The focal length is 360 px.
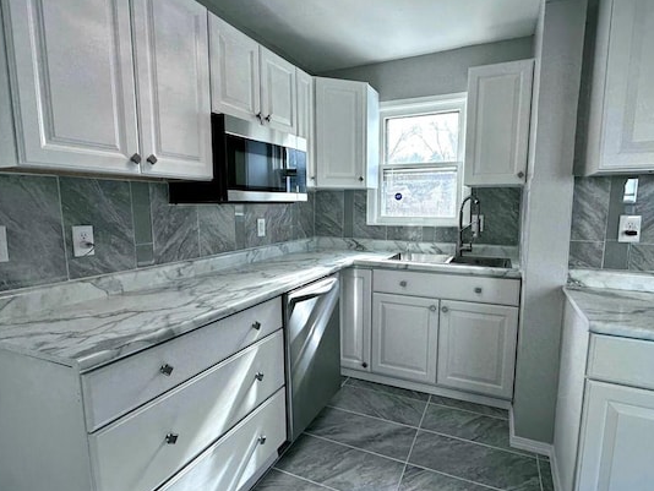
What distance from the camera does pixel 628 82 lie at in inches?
54.8

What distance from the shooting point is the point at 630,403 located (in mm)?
1204

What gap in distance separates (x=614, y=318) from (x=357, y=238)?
6.67 ft

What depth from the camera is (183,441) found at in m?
1.21

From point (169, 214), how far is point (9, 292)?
73 cm

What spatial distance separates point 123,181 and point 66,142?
0.50 m

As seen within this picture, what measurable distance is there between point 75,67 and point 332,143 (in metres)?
1.76

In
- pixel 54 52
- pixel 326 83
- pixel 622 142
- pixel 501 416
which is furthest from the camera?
pixel 326 83

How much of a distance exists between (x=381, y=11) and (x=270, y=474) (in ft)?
8.60

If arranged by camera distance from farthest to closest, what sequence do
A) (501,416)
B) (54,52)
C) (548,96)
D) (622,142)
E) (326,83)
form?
(326,83) > (501,416) > (548,96) > (622,142) > (54,52)

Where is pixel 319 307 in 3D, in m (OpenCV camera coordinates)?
(-0.04, 0.35, 2.03)

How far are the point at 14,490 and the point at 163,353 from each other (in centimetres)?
61

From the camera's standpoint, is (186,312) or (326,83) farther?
(326,83)

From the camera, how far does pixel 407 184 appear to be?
299 cm

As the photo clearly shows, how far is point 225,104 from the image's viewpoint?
68.8 inches

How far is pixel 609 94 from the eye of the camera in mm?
1426

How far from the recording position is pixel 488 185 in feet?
7.54

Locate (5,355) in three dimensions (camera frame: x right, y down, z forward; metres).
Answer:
(-0.92, 0.32, 1.04)

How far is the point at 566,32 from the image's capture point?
1.61 meters

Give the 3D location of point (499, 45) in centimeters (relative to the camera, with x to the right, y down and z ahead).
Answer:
(124, -143, 258)

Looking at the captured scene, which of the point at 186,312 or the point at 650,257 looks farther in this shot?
the point at 650,257

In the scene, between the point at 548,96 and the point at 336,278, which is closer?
the point at 548,96

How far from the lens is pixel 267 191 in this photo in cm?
192
